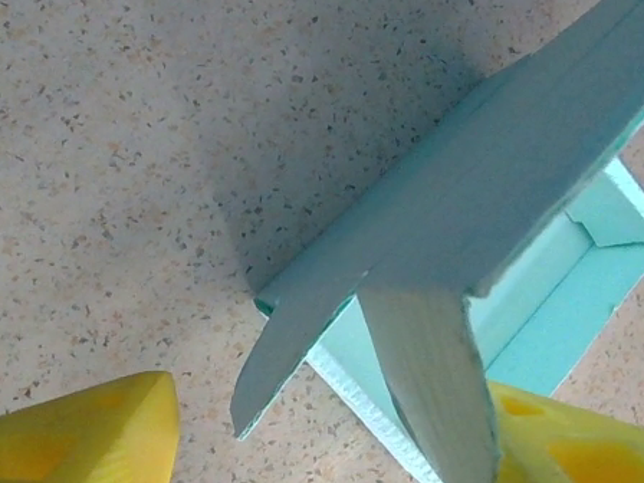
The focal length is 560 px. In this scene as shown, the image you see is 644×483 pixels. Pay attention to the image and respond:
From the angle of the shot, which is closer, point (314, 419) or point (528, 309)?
point (314, 419)

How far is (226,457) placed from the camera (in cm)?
22.8

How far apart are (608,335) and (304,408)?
0.163 meters

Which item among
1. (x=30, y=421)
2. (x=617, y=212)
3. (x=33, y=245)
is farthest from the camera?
(x=617, y=212)

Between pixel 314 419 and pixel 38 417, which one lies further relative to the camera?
pixel 314 419

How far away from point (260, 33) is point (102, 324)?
133 mm

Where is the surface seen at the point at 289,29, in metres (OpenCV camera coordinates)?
(-0.014, -0.091, 0.234)

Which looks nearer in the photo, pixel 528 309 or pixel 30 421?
pixel 30 421

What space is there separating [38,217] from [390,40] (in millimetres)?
166

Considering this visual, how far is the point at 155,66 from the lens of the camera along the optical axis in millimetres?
217

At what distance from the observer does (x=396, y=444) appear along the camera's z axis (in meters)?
0.209

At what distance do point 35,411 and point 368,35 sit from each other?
21.4 centimetres

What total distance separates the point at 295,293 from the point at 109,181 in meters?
0.087

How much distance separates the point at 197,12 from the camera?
0.726 feet

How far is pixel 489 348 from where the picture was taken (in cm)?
26.5

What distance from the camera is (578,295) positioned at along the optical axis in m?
0.266

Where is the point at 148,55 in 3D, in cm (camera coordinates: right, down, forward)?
(-6.9, -7.4, 21.5)

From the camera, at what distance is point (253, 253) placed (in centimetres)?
23.1

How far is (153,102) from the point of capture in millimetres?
216

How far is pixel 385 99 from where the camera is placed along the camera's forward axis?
249 mm

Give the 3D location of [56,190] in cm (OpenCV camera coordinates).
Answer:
(-10.0, -1.9, 20.6)

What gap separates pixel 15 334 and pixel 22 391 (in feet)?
0.069

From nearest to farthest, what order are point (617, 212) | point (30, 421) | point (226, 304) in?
point (30, 421)
point (226, 304)
point (617, 212)
